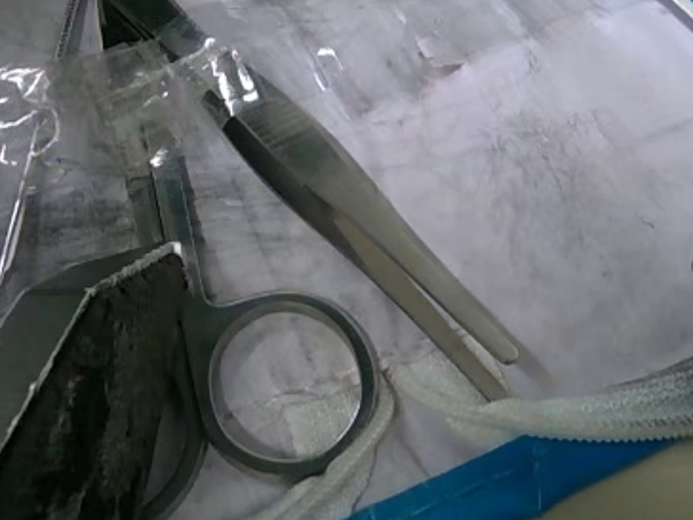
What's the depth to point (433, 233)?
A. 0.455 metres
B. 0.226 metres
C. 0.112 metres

C. 0.112 metres

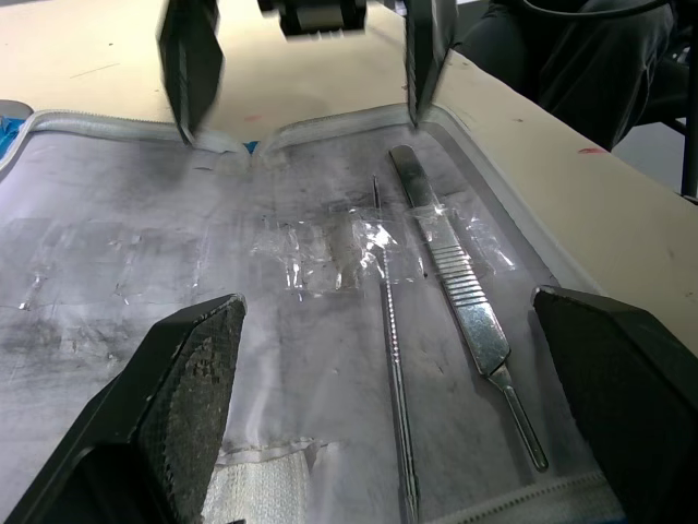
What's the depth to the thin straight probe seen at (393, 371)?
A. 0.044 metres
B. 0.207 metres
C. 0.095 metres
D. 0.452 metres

C. 0.095 metres

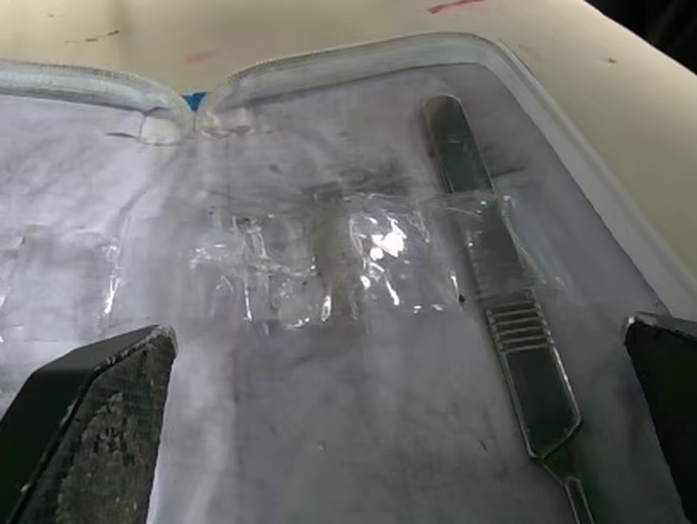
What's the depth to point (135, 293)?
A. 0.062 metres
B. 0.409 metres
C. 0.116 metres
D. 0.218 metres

C. 0.116 metres

